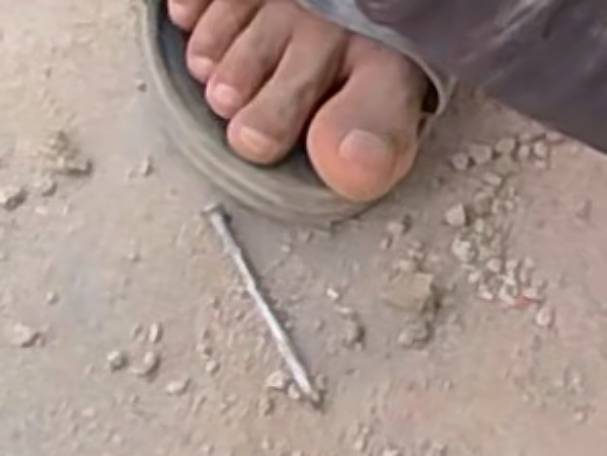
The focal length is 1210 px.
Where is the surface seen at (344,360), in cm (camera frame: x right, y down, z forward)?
(1.2, 4.0, 35.9)

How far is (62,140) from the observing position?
0.392 metres

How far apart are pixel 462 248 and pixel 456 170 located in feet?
0.097

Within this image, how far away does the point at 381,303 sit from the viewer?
1.209 ft

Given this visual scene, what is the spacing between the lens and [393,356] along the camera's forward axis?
360 mm

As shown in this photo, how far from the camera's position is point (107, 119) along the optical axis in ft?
1.322

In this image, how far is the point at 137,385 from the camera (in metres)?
0.350

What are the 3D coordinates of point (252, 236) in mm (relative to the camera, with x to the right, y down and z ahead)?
(-16, 3, 380)

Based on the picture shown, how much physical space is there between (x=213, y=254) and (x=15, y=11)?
12.3 cm

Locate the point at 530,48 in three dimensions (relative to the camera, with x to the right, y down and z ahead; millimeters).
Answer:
(44, -35, 238)

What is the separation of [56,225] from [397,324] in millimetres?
111

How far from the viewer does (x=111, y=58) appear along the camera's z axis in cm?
41.8

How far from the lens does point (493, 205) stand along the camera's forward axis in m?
0.391

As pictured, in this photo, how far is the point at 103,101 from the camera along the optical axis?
407mm

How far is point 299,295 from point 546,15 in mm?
157

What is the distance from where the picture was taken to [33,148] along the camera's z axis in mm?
394

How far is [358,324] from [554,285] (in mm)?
63
